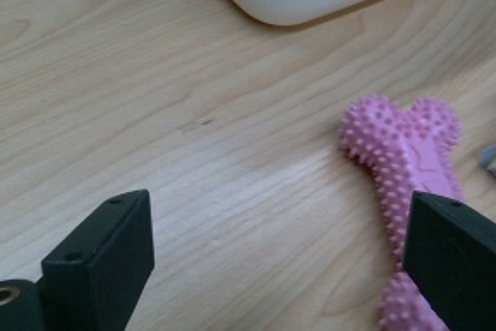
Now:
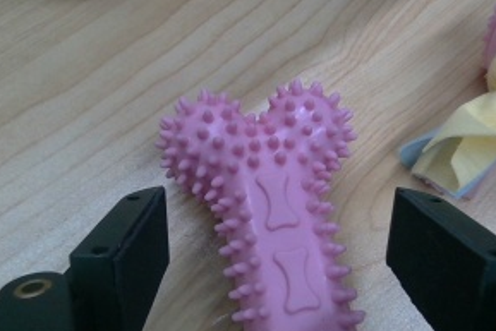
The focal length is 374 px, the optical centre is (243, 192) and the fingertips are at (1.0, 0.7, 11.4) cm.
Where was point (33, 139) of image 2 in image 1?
[245, 114]
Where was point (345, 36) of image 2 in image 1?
[440, 83]
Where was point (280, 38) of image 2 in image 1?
[398, 79]
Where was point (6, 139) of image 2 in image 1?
[228, 111]
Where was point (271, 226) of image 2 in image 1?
[421, 168]
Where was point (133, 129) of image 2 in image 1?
[308, 117]
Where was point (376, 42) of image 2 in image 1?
[461, 89]
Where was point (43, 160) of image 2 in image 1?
[251, 126]
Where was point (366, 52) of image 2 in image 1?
[454, 95]
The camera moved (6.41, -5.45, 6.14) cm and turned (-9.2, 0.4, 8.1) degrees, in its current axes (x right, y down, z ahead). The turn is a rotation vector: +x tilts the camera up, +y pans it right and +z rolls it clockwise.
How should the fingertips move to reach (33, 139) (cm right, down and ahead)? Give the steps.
Same point in image 1: (245, 114)
Lens distortion: small
Without the rotation = (245, 114) rotated by (9.2, -0.4, -8.1) degrees = (226, 49)
Shift in x = 226 - 33 = 193 px
Pixels from centre = 226 - 243 = -17 px
Depth = (focal length * move right - pixels from centre * move ahead) / shift = (374 * 6.41 - (-17) * 6.14) / 193 = (2397.34 - (-104.38)) / 193 = 2501.72 / 193 = 13.0 cm
Right of the camera = (x - centre x) * depth / focal length = (33 - 243) * 13.0 / 374 = -7.3 cm
Down from the camera = (y - centre y) * depth / focal length = (139 - 192) * 13.0 / 374 = -1.8 cm
From the fingertips = (right, down, depth) - fingertips = (-7.3, -1.8, 13.0) - (1.0, 0.7, 11.4) = (-8.3, -2.5, 1.6) cm
Is that point where the fingertips would close? no
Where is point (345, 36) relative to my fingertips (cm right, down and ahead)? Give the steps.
Same point in image 1: (440, 83)
Lens distortion: small
Without the rotation = (440, 83) rotated by (9.2, -0.4, -8.1) degrees = (427, -14)
Shift in x = 427 - 345 = 82 px
Pixels from centre = 427 - 243 = 184 px
Depth = (focal length * move right - pixels from centre * move ahead) / shift = (374 * 6.41 - 184 * 6.14) / 82 = (2397.34 - 1129.76) / 82 = 1267.58 / 82 = 15.5 cm
Right of the camera = (x - centre x) * depth / focal length = (345 - 243) * 15.5 / 374 = 4.2 cm
Down from the camera = (y - centre y) * depth / focal length = (36 - 192) * 15.5 / 374 = -6.5 cm
From the fingertips = (right, down, depth) - fingertips = (4.2, -6.5, 15.5) - (1.0, 0.7, 11.4) = (3.2, -7.2, 4.1) cm
Is that point where the fingertips would close? no
